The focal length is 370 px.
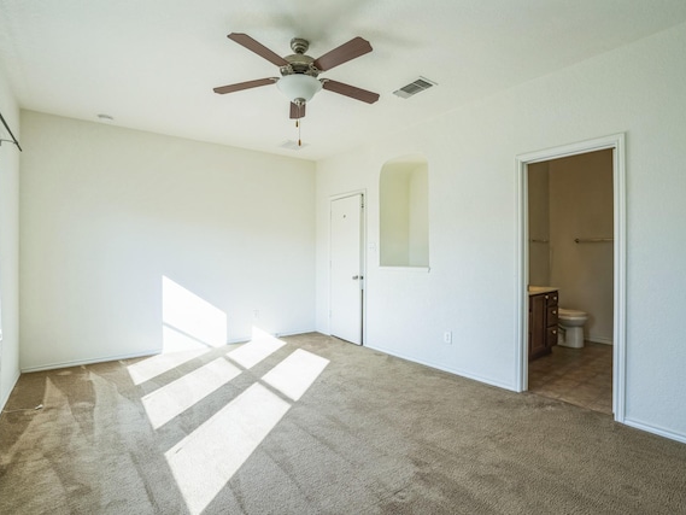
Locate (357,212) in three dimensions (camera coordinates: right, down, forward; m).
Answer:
(0.20, -0.61, 5.11)

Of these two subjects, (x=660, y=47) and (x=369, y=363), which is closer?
(x=660, y=47)

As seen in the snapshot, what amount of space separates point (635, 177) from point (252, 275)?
4458mm

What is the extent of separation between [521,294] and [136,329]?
167 inches

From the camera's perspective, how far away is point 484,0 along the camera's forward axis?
2139 millimetres

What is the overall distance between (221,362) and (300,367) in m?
0.95

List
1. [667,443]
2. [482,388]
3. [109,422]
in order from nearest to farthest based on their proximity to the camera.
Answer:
[667,443] → [109,422] → [482,388]

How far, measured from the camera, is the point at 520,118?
3.21 metres

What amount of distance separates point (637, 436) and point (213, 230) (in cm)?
478

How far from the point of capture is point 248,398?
324 cm

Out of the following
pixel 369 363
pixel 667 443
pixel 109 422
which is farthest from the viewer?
pixel 369 363

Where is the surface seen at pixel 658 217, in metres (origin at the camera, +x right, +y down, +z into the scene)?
(2.14, -0.27, 2.45)

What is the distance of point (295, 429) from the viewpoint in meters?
2.63

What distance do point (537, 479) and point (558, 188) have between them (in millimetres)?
4622

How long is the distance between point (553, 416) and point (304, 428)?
1.87m

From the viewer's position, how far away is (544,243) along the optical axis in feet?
17.8

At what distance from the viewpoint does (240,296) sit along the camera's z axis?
17.3 ft

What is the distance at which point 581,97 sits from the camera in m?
2.81

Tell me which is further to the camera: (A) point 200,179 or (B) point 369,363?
(A) point 200,179

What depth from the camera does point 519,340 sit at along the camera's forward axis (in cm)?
325

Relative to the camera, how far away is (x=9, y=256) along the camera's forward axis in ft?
11.1

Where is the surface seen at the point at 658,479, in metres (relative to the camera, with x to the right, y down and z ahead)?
(1.72, 1.21, 1.97)

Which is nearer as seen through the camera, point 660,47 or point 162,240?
point 660,47
